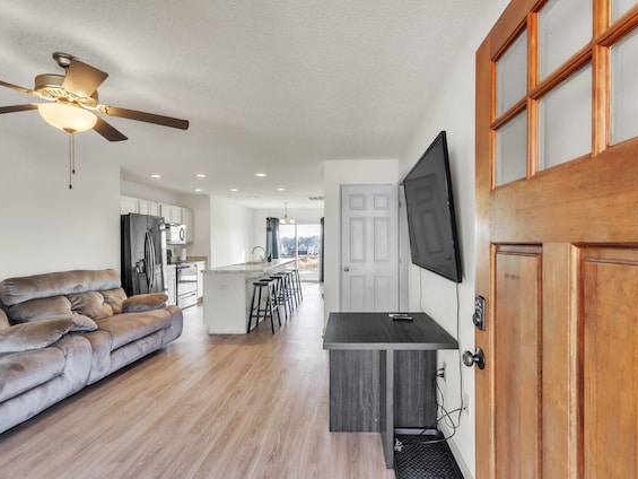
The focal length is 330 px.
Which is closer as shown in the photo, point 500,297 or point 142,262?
point 500,297

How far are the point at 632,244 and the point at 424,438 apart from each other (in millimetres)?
2219

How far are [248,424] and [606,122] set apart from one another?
107 inches

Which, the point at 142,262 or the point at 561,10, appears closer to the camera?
the point at 561,10

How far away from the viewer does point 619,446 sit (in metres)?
0.55

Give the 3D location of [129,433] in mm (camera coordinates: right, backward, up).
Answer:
(-1353, -2432, -1388)

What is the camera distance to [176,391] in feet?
10.1

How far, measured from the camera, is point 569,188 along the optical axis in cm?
66

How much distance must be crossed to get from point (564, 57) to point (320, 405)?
276cm

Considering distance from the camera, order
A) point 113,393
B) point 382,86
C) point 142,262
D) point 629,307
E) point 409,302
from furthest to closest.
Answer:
point 142,262
point 409,302
point 113,393
point 382,86
point 629,307

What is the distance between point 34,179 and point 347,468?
424 centimetres

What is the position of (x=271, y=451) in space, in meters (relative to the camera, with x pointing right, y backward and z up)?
(-0.31, -2.18, -1.39)

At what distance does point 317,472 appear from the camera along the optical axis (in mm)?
1964

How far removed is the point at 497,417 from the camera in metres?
0.96

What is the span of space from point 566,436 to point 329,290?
12.3ft

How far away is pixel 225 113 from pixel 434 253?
208 cm

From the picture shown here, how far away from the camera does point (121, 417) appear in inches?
104

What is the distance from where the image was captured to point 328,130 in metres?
3.24

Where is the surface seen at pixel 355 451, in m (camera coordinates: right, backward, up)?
(0.24, -2.16, -1.39)

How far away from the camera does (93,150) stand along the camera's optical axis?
13.4 ft

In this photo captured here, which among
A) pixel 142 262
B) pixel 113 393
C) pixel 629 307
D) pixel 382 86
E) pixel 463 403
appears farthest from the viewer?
pixel 142 262

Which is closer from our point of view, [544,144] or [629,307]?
[629,307]

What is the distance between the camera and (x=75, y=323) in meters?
2.97
